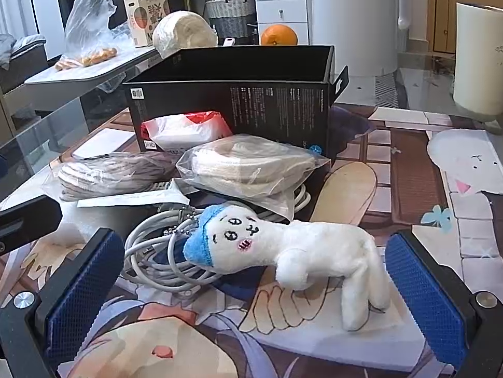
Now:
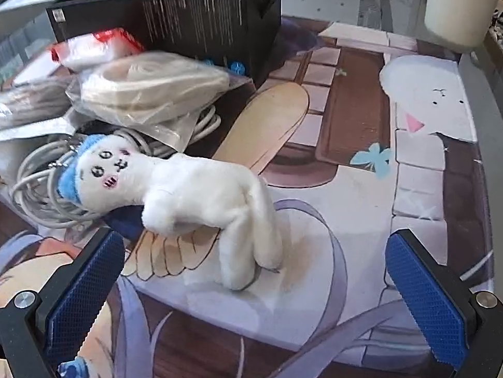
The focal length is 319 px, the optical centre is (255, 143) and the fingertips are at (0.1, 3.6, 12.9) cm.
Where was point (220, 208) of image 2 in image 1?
[348, 259]
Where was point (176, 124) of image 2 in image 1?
[282, 197]
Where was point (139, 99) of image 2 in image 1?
[257, 174]
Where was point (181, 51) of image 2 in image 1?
[263, 134]
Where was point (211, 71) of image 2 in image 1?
[299, 152]
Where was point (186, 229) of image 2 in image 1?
[311, 282]
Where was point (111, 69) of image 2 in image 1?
[219, 147]
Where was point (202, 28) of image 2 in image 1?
[286, 114]
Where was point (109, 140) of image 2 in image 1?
[232, 209]
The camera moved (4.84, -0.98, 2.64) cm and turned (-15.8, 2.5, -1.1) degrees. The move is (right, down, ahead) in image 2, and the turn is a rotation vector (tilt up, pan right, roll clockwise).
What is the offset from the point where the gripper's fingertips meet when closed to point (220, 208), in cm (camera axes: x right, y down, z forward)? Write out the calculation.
In image 1: (348, 259)
Lens distortion: large, but it mostly cancels out here
Without the rotation = (348, 259) rotated by (15.8, -2.5, 1.1) degrees = (327, 167)
Disparity in x = 327 - 220 = 107 px
Pixels from centre = 327 - 255 = 72 px
Depth = (focal length * move right - pixels from centre * move ahead) / disparity = (319 * 4.84 - 72 * 2.64) / 107 = (1543.96 - 190.08) / 107 = 1353.88 / 107 = 12.7 cm
Right of the camera = (x - centre x) * depth / focal length = (220 - 255) * 12.7 / 319 = -1.4 cm
Down from the camera = (y - centre y) * depth / focal length = (208 - 143) * 12.7 / 319 = 2.6 cm
Offset = (right, down, depth) - fingertips = (-1.4, 2.6, 12.7) - (0.1, 3.6, 12.9) = (-1.5, -1.0, -0.2) cm
Is that point where the fingertips would close? maybe
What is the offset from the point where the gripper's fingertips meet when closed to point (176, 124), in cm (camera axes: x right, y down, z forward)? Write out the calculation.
In image 1: (282, 197)
Lens distortion: small
Without the rotation = (282, 197) rotated by (15.8, -2.5, 1.1) degrees = (268, 109)
Disparity in x = 268 - 176 = 92 px
Pixels from centre = 268 - 255 = 13 px
Depth = (focal length * move right - pixels from centre * move ahead) / disparity = (319 * 4.84 - 13 * 2.64) / 92 = (1543.96 - 34.32) / 92 = 1509.64 / 92 = 16.4 cm
Right of the camera = (x - centre x) * depth / focal length = (176 - 255) * 16.4 / 319 = -4.1 cm
Down from the camera = (y - centre y) * depth / focal length = (124 - 143) * 16.4 / 319 = -1.0 cm
Offset = (right, down, depth) - fingertips = (-4.1, -1.0, 16.4) - (0.1, 3.6, 12.9) = (-4.2, -4.6, 3.5) cm
Is that point where the fingertips would close? no
